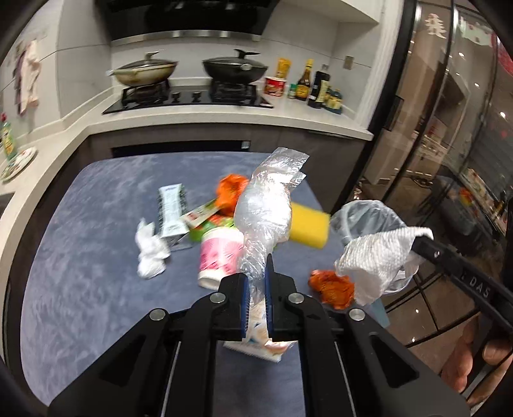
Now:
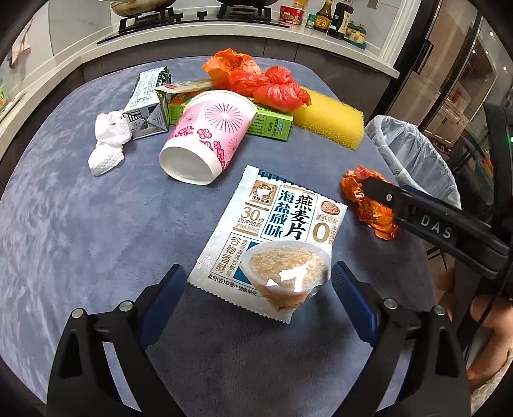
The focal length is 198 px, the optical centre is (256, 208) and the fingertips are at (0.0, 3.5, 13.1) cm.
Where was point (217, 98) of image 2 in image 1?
[228, 236]
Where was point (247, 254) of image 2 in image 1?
[255, 329]
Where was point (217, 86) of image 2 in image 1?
[223, 210]
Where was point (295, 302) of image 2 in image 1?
[281, 350]
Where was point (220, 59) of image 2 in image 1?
[224, 186]
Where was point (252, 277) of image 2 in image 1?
[258, 340]
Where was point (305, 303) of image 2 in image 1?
[287, 351]
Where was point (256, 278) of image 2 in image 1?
[260, 341]
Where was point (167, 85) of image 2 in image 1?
[188, 213]
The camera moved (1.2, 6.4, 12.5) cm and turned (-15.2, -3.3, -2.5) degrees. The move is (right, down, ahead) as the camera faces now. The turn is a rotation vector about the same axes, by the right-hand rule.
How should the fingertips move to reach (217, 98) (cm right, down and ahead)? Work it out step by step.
Same point in image 1: (228, 236)
Lens distortion: too large to triangulate
Depth by eye: about 15.9 cm
Right of the camera: about -3.6 cm
Down from the camera: about -10.0 cm
Offset = (right, down, depth) - fingertips = (-3.6, -10.0, 15.9) - (0.0, 3.5, 13.1) = (-3.6, -13.5, 2.8) cm
If I closed now, would that point be between the fingertips? no
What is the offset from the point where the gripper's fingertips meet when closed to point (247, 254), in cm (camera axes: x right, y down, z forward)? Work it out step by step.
Same point in image 1: (255, 329)
Lens distortion: too large to triangulate
Depth by eye: about 13.8 cm
Right of the camera = (x - centre x) * depth / focal length = (247 - 256) * 13.8 / 198 = -0.6 cm
Down from the camera = (y - centre y) * depth / focal length = (254 - 208) * 13.8 / 198 = 3.2 cm
Offset = (right, down, depth) - fingertips = (-0.6, 3.2, 13.8) - (0.0, 3.5, 13.1) = (-0.6, -0.3, 0.7) cm
If I closed now, would that point be between the fingertips? maybe
